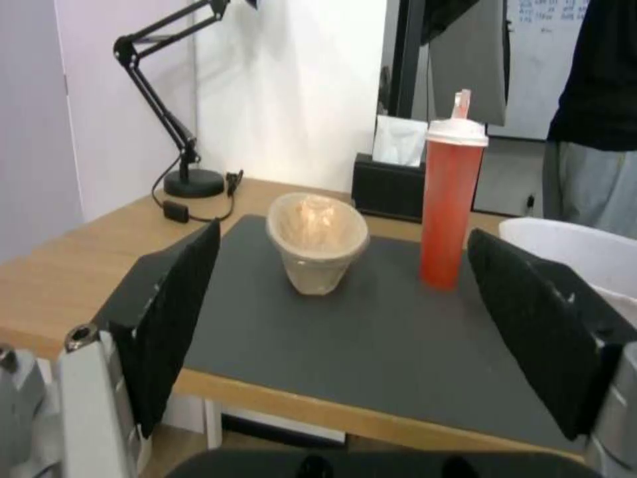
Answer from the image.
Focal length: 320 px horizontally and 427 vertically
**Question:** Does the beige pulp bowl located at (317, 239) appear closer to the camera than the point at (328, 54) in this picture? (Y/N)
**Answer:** Y.

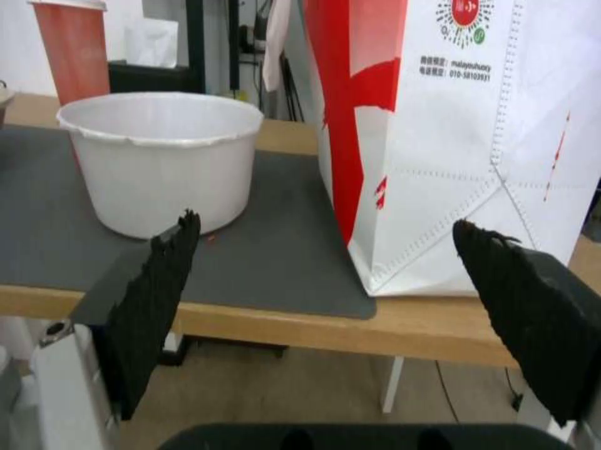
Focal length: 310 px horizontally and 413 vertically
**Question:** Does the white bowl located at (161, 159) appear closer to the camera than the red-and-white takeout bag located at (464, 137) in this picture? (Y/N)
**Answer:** N.

